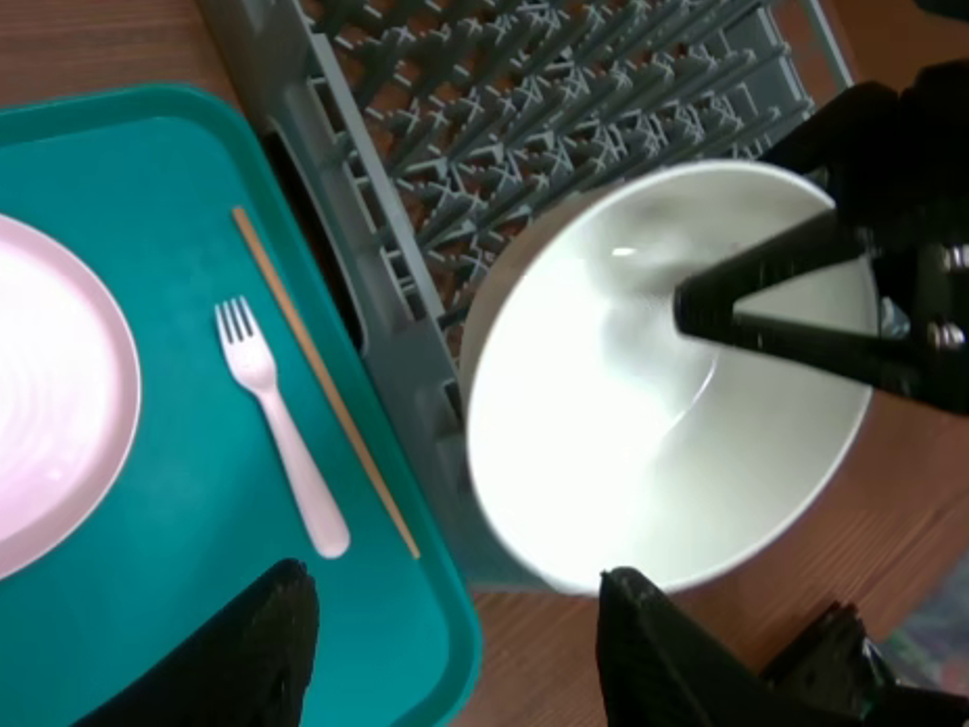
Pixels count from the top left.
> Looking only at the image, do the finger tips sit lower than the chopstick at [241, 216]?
Yes
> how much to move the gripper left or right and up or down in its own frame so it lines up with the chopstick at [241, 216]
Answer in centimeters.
13.2 centimeters to the left; 3.4 centimeters down
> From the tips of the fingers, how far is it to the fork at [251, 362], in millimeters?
About 321 millimeters
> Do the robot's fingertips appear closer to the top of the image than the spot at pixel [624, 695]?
Yes
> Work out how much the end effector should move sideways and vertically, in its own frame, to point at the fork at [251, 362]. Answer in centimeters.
12.0 centimeters to the left; 10.6 centimeters down
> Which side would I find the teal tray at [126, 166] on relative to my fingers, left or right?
Left
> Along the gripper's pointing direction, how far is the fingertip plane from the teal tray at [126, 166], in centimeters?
About 32.3 centimeters
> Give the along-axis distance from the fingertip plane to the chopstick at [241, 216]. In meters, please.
About 0.333 meters
